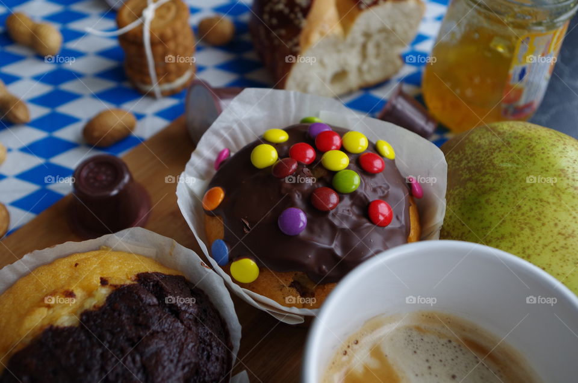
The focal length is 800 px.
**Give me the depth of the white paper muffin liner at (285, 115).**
34.7 centimetres, roughly.

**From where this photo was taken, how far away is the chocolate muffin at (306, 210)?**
I'd estimate 29.5 centimetres.

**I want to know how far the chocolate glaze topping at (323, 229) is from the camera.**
It's 29.2 centimetres away.

